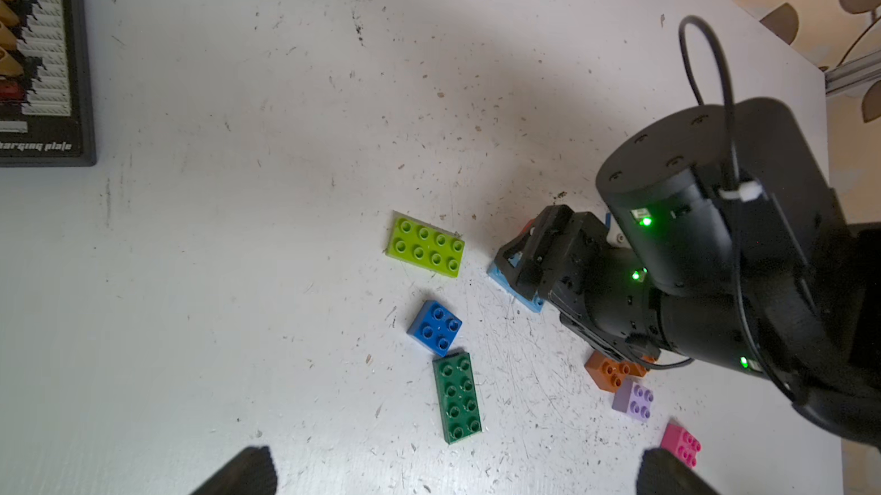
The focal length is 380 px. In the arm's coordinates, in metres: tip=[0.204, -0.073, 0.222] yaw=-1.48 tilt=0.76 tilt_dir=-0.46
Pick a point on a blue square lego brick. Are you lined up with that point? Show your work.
Blue square lego brick: pixel (433, 328)
Where the gripper would land, going straight down: (329, 371)
Gap right in the image ≈ 0.076 m
Gap up in the image ≈ 0.028 m
Image right, in the arm's axes = (cos(yaw), sin(yaw)) = (cos(-1.48), sin(-1.48)) = (0.091, -0.996)
Image up, in the arm's axes = (-sin(yaw), cos(yaw)) = (0.996, 0.091)
Move = gap right · image right + gap up · image up = 0.076 · (0.091, -0.996) + 0.028 · (0.996, 0.091) = (0.035, -0.073) m
Goal = tip + move = (0.204, -0.073) + (0.035, -0.073) = (0.239, -0.146) m
Length of the move = √(0.035² + (-0.073)²) = 0.081 m
Lined up (within 0.02 m)? 0.081 ≥ 0.02, so no
